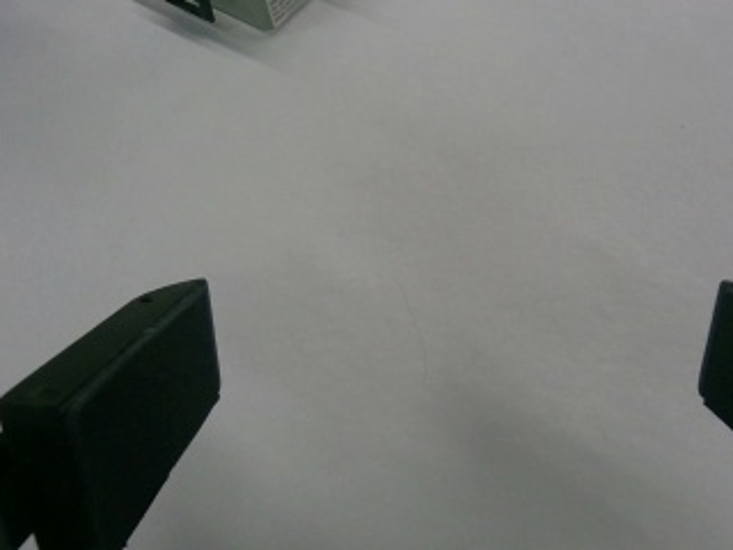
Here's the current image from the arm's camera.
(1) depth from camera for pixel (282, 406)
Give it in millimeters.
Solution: Close to 154 mm.
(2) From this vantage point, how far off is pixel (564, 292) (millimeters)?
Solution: Close to 160 mm.
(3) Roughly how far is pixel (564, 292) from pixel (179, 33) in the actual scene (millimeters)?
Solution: Estimated: 201 mm.
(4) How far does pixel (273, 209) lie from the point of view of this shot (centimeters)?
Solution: Its depth is about 18.5 cm.
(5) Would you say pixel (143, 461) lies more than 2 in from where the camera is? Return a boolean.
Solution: True
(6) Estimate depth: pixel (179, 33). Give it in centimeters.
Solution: Its depth is about 23.1 cm.
